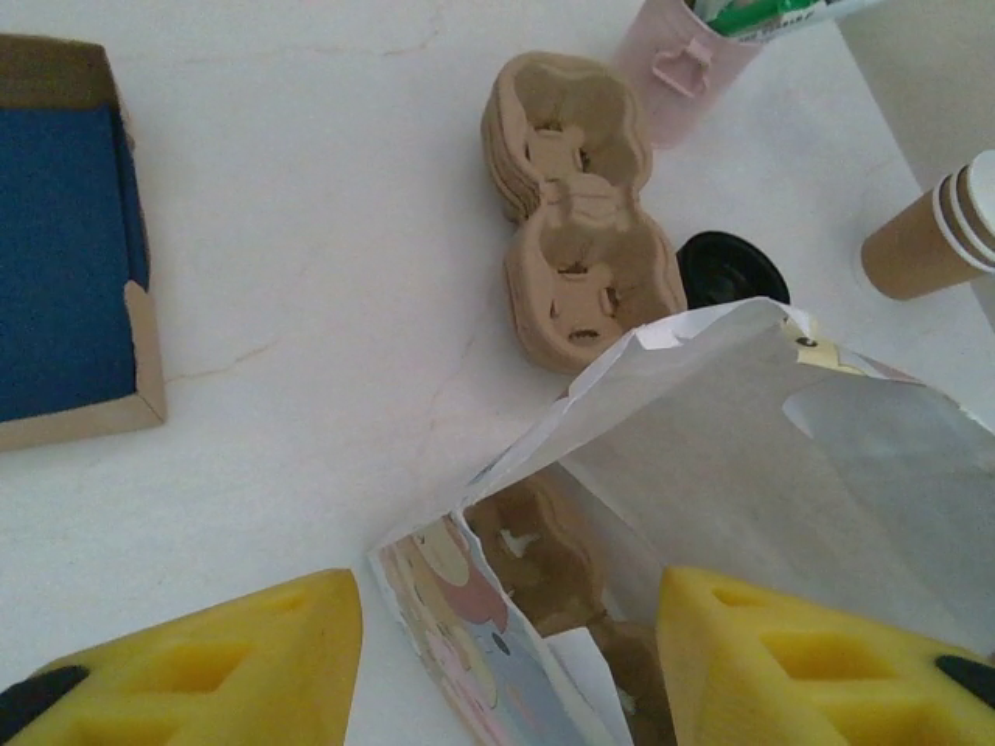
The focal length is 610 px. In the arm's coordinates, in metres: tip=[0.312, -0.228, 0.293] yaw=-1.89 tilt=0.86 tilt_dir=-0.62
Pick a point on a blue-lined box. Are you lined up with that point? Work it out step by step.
Blue-lined box: at (81, 372)
Spot straight below the gripper: (349, 603)
Offset right in the image ≈ -0.152 m
Offset up in the image ≈ 0.116 m
Image right, in the arm's axes = (cos(yaw), sin(yaw)) = (cos(-1.89), sin(-1.89)) = (-0.314, -0.949)
Image up, in the arm's axes = (-sin(yaw), cos(yaw)) = (0.949, -0.314)
Move = offset right × image right + offset up × image up = -0.152 × (-0.314, -0.949) + 0.116 × (0.949, -0.314) = (0.158, 0.108) m
Target = tip + move = (0.312, -0.228) + (0.158, 0.108) = (0.470, -0.120) m
Length of the move = √(0.158² + 0.108²) = 0.191 m
Lined up (within 0.02 m)? 0.191 ≥ 0.02, so no
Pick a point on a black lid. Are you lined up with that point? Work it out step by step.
Black lid: at (723, 271)
Spot straight below the gripper: (349, 603)
Offset right in the image ≈ 0.255 m
Offset up in the image ≈ 0.234 m
Image right, in the arm's axes = (cos(yaw), sin(yaw)) = (cos(-1.89), sin(-1.89)) = (-0.314, -0.949)
Image up, in the arm's axes = (-sin(yaw), cos(yaw)) = (0.949, -0.314)
Move = offset right × image right + offset up × image up = 0.255 × (-0.314, -0.949) + 0.234 × (0.949, -0.314) = (0.142, -0.315) m
Target = tip + move = (0.312, -0.228) + (0.142, -0.315) = (0.454, -0.543) m
Length of the move = √(0.142² + (-0.315)²) = 0.346 m
Lined up (within 0.02 m)? 0.346 ≥ 0.02, so no
